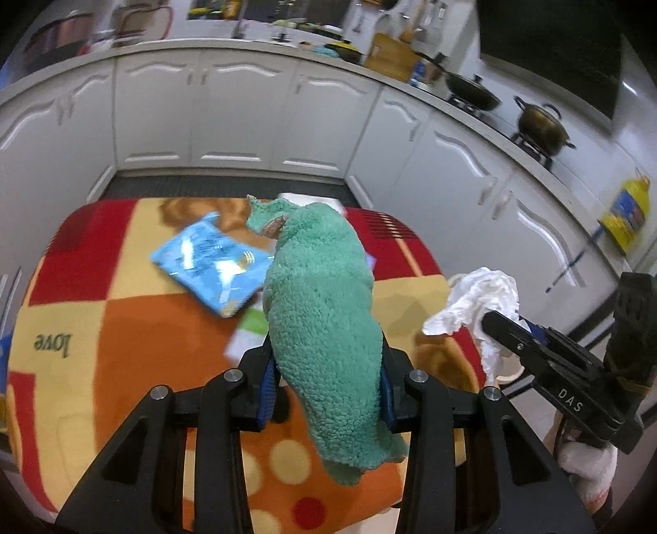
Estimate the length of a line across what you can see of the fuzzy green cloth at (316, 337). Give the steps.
Physical size ≈ 3.9 cm
Endpoints: (272, 347), (379, 324)
Size in pixels = √((379 − 272)² + (347 − 324)²) = 109 px
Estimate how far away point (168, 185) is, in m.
1.08
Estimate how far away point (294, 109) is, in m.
1.08
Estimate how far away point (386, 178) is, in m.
1.12
